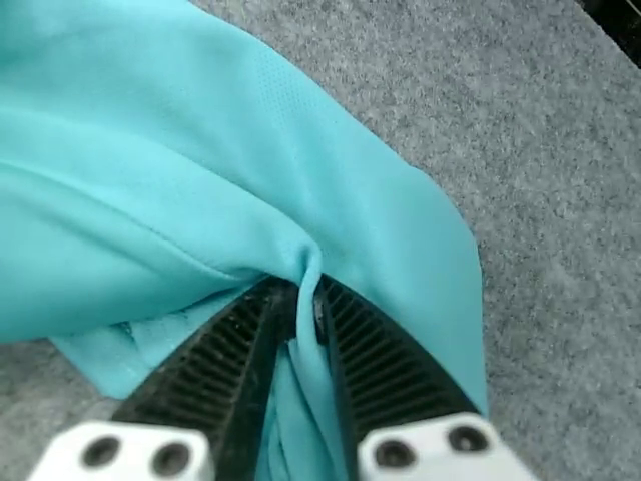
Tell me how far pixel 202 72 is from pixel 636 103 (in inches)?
7.89

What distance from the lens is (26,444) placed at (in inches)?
5.25

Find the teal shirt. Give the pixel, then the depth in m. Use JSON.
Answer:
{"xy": [201, 170], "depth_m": 0.133}

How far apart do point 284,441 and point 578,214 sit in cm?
15.3

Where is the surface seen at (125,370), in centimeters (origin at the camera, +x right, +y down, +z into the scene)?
(-5.4, 3.9, 13.1)

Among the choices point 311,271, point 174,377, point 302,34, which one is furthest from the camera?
point 302,34

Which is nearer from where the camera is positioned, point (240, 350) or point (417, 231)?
point (240, 350)

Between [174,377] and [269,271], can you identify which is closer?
[174,377]

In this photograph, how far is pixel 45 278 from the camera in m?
0.119

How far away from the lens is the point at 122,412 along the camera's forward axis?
3.31 inches

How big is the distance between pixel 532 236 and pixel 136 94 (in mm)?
158

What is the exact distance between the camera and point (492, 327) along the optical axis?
17.6cm

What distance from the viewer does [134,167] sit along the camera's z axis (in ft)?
0.424

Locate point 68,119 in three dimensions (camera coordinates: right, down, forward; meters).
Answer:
(-0.071, -0.033, 0.133)

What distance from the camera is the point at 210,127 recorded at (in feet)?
0.455

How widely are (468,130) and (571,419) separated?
0.121 m

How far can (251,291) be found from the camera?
0.124 meters

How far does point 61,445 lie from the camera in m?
0.076
